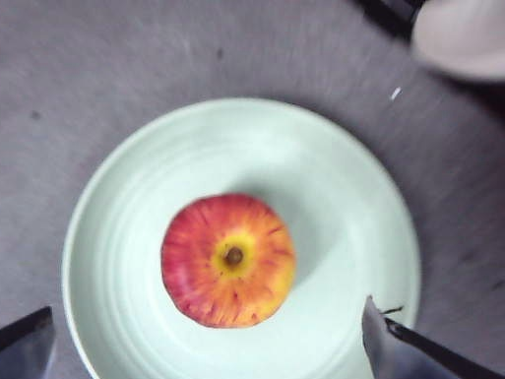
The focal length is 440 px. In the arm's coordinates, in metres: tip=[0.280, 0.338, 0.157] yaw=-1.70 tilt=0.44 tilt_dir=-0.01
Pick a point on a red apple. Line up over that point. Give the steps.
Red apple: pixel (228, 259)
Spot straight below the gripper: (220, 301)
Error right in the image ≈ 0.004 m
Error up in the image ≈ 0.020 m
Image right, in the arm's axes = (cos(yaw), sin(yaw)) = (cos(-1.70), sin(-1.70)) = (-0.129, -0.992)
Image up, in the arm's axes = (-sin(yaw), cos(yaw)) = (0.992, -0.129)
Move = error right × image right + error up × image up = 0.004 × (-0.129, -0.992) + 0.020 × (0.992, -0.129) = (0.019, -0.007) m
New position = tip + move = (0.280, 0.338) + (0.019, -0.007) = (0.299, 0.331) m
Length of the move = √(0.019² + (-0.007)²) = 0.02025 m
Lined up to begin with (within 0.02 m)? 0.02025 ≥ 0.02, so no
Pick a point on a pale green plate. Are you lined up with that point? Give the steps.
Pale green plate: pixel (138, 196)
Spot straight below the gripper: (220, 301)
Error right in the image ≈ -0.053 m
Error up in the image ≈ 0.058 m
Image right, in the arm's axes = (cos(yaw), sin(yaw)) = (cos(-1.70), sin(-1.70)) = (-0.129, -0.992)
Image up, in the arm's axes = (-sin(yaw), cos(yaw)) = (0.992, -0.129)
Move = error right × image right + error up × image up = -0.053 × (-0.129, -0.992) + 0.058 × (0.992, -0.129) = (0.064, 0.045) m
New position = tip + move = (0.280, 0.338) + (0.064, 0.045) = (0.344, 0.383) m
Length of the move = √(0.064² + 0.045²) = 0.078 m
Lined up (within 0.02 m)? 0.078 ≥ 0.02, so no
